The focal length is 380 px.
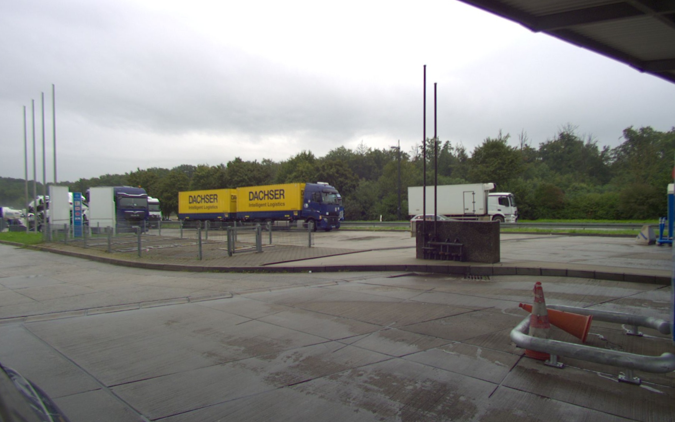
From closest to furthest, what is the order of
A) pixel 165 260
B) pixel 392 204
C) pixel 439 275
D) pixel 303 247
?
1. pixel 439 275
2. pixel 165 260
3. pixel 303 247
4. pixel 392 204

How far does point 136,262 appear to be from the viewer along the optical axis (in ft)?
37.4

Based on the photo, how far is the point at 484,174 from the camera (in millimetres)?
42910

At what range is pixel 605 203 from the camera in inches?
1492

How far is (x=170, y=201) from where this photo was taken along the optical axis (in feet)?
228

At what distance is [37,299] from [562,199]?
44.8 metres

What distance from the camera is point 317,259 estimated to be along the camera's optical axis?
11.2m

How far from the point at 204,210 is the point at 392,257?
30.9m

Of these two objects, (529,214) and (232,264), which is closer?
(232,264)

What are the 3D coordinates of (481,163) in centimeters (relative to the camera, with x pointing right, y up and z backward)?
(1690, 542, -4453)

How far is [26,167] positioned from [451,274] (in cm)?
3464

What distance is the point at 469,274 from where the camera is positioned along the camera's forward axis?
359 inches

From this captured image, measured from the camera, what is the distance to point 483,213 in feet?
116

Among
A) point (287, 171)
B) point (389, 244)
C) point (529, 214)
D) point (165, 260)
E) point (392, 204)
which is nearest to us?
point (165, 260)

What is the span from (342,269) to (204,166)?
60879 mm

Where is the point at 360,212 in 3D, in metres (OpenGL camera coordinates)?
(3.01, -0.15, -50.76)

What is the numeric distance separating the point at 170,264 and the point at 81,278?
2.06m

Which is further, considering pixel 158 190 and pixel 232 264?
pixel 158 190

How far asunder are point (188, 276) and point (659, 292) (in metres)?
9.82

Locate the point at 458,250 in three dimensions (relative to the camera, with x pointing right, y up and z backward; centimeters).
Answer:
(319, -100, -1002)

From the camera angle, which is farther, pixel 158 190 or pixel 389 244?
pixel 158 190

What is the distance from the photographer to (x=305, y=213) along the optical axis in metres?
31.4

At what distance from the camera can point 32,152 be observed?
28398 mm
